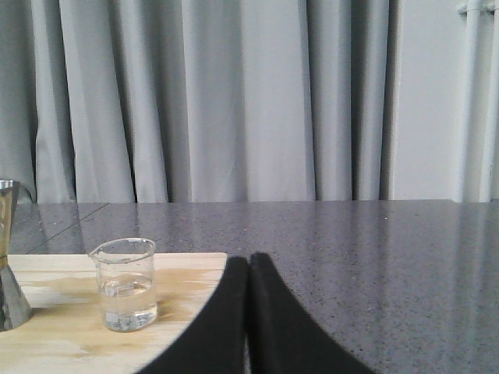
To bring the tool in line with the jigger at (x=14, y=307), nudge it left.
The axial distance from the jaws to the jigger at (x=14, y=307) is 16.1 cm.
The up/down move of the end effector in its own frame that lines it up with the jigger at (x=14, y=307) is 13.8 cm down.
